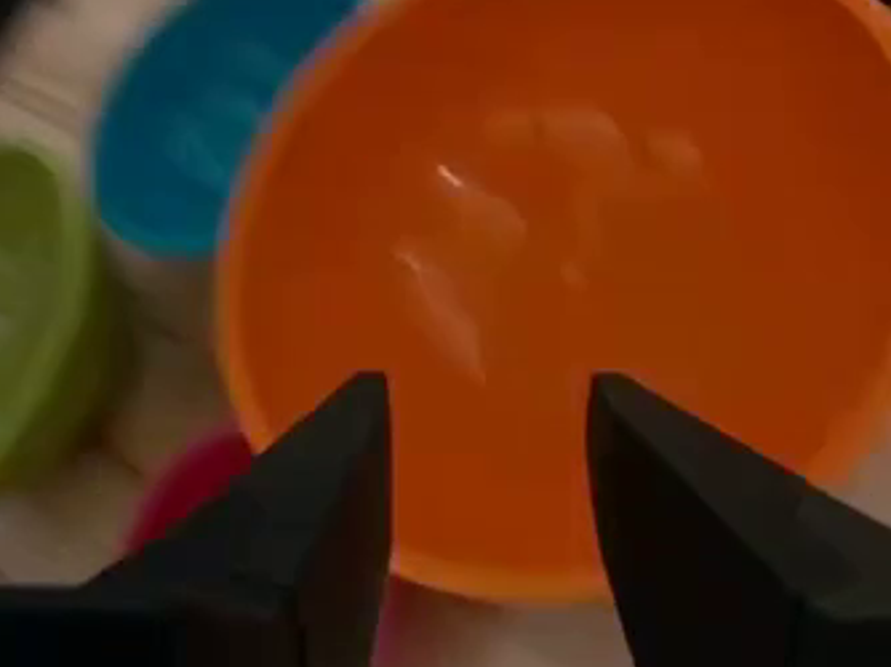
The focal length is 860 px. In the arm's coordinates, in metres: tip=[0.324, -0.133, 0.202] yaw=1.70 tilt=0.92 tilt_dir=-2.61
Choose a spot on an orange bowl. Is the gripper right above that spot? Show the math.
Orange bowl: pixel (585, 228)
Where the gripper would land: (729, 571)
Gap right in the image ≈ -0.027 m
Gap up in the image ≈ 0.117 m
Image right, in the arm's axes = (cos(yaw), sin(yaw)) = (cos(1.70), sin(1.70)) = (-0.129, 0.992)
Image up, in the arm's axes = (-sin(yaw), cos(yaw)) = (-0.992, -0.129)
Move = gap right * image right + gap up * image up = -0.027 * (-0.129, 0.992) + 0.117 * (-0.992, -0.129) = (-0.113, -0.042) m
Goal = tip + move = (0.324, -0.133) + (-0.113, -0.042) = (0.211, -0.175) m
Distance to move = sqrt((-0.113)^2 + (-0.042)^2) = 0.121 m
Lined up (within 0.02 m)? 0.121 >= 0.02, so no
